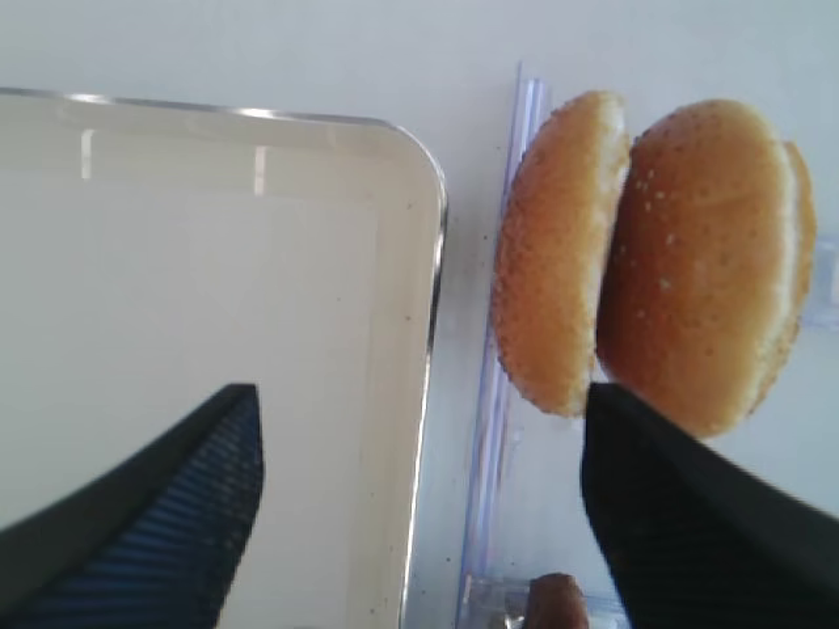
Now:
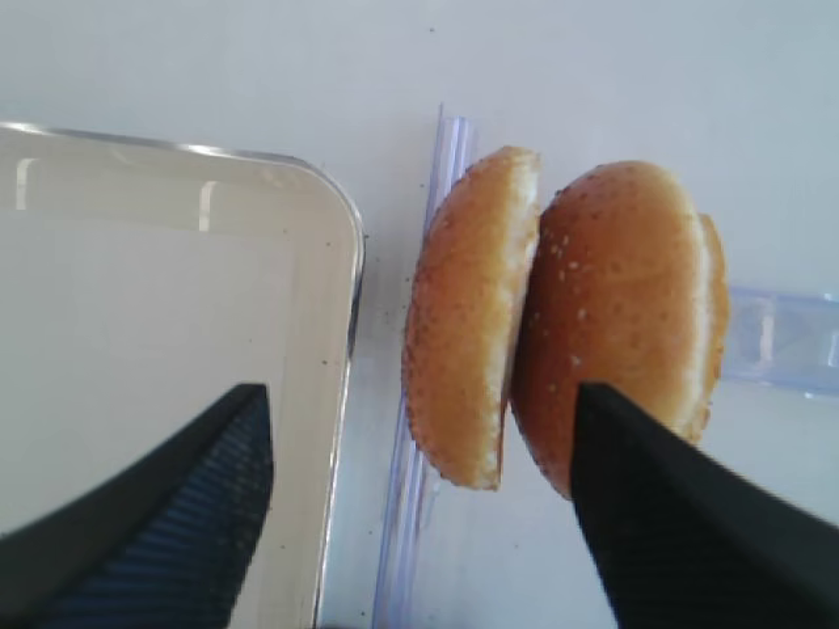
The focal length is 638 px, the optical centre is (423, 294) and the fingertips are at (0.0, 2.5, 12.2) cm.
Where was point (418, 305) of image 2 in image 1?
[512, 238]
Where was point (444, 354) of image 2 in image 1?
[539, 276]
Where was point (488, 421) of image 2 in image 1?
[584, 337]
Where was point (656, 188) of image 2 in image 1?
[739, 118]
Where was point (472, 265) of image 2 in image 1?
[566, 191]
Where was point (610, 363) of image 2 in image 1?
[699, 283]
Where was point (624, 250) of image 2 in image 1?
[710, 176]
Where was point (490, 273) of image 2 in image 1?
[584, 197]
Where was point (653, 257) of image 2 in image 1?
[740, 180]
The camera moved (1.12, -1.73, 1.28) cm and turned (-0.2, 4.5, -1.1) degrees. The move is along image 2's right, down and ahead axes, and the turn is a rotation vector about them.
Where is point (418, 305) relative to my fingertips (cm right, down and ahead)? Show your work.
Same point in image 1: (512, 238)
Lens distortion: small
Corrected for the turn = (512, 238) rotated by (0.2, -4.5, 1.1) degrees = (462, 237)
Disparity in y = 237 - 305 = -68 px
Pixels from centre = 237 - 294 = -57 px
Depth = (focal length * move down - pixels from centre * move ahead) / disparity = (638 * (-1.73) - (-57) * 1.28) / (-68) = (-1103.74 - (-72.96)) / (-68) = -1030.78 / (-68) = 15.2 cm
Right of the camera = (x - centre x) * depth / focal length = (418 - 423) * 15.2 / 638 = -0.1 cm
Down from the camera = (y - centre y) * depth / focal length = (305 - 294) * 15.2 / 638 = 0.3 cm
From the fingertips = (right, down, depth) - fingertips = (-0.1, 0.3, 15.2) - (0.0, 2.5, 12.2) = (-0.1, -2.2, 3.0) cm
Is that point where the fingertips would close? no
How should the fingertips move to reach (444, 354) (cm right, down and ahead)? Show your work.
Same point in image 1: (539, 276)
Lens distortion: small
Corrected for the turn = (539, 276) rotated by (0.2, -4.5, 1.1) degrees = (488, 276)
Disparity in y = 276 - 354 = -78 px
Pixels from centre = 276 - 294 = -18 px
Depth = (focal length * move down - pixels from centre * move ahead) / disparity = (638 * (-1.73) - (-18) * 1.28) / (-78) = (-1103.74 - (-23.04)) / (-78) = -1080.7 / (-78) = 13.9 cm
Right of the camera = (x - centre x) * depth / focal length = (444 - 423) * 13.9 / 638 = 0.5 cm
Down from the camera = (y - centre y) * depth / focal length = (354 - 294) * 13.9 / 638 = 1.3 cm
From the fingertips = (right, down, depth) - fingertips = (0.5, 1.3, 13.9) - (0.0, 2.5, 12.2) = (0.5, -1.2, 1.7) cm
Is that point where the fingertips would close? no
